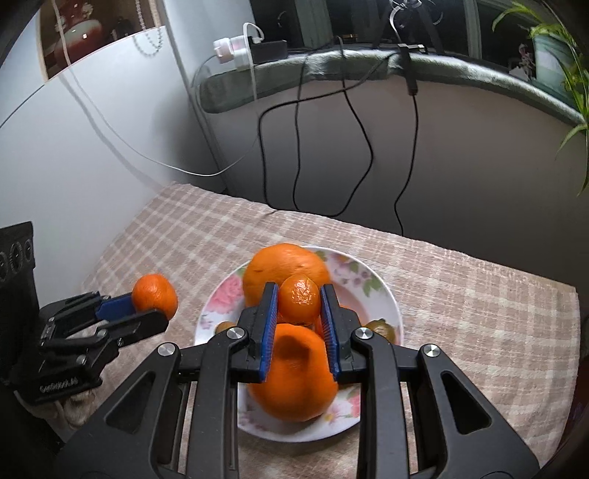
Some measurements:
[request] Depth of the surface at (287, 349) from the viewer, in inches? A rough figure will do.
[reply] 5 in
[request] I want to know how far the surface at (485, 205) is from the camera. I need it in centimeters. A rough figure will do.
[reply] 27 cm
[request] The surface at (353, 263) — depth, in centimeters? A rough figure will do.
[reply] 20 cm
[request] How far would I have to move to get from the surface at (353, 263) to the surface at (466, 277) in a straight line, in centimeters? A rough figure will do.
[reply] 13 cm
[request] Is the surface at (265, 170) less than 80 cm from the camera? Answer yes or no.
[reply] yes
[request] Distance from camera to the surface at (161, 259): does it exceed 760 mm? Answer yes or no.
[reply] no
